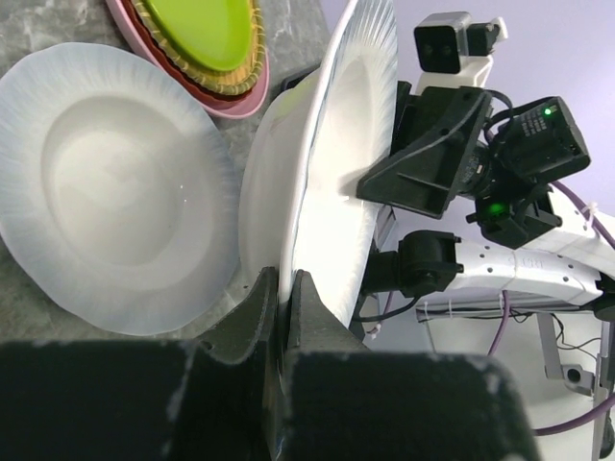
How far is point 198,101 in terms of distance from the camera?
11.50 inches

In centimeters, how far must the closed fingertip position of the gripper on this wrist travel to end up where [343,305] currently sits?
12.0

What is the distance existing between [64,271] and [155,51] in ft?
0.589

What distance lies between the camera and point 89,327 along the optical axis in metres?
0.230

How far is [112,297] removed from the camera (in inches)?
9.03

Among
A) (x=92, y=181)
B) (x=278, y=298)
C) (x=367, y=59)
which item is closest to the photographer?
(x=278, y=298)

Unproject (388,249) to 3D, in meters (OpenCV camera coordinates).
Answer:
(0.171, 0.034, 0.779)

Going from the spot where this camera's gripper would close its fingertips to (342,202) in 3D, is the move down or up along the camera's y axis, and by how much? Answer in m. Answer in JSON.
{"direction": "up", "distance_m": 0.039}

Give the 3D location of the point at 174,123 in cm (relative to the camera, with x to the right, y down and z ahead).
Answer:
(-9.8, -8.1, 27.8)

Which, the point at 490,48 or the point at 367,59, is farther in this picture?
the point at 490,48

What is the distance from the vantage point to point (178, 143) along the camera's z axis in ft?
0.935

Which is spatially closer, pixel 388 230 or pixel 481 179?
pixel 481 179

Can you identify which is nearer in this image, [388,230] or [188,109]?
[188,109]

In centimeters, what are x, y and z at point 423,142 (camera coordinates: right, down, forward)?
(8.2, -6.3, 26.2)

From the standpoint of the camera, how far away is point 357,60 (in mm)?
195

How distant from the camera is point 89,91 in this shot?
221 mm

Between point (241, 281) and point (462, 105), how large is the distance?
242 mm

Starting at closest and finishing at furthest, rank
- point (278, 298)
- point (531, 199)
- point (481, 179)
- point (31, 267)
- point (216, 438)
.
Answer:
1. point (216, 438)
2. point (278, 298)
3. point (31, 267)
4. point (481, 179)
5. point (531, 199)

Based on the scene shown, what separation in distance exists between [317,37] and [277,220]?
60.3 cm

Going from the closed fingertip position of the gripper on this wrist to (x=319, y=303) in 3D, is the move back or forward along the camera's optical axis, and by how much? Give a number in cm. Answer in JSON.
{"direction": "back", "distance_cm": 4.4}

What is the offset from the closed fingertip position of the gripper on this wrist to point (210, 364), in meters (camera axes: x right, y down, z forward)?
(-0.004, -0.003, -0.108)

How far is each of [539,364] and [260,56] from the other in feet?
2.841

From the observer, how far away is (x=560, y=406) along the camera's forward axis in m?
0.840

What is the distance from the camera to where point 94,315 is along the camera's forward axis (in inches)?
8.20

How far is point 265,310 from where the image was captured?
9.8cm

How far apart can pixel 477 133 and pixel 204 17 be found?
0.840 ft

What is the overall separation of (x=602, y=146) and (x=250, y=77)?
0.629 meters
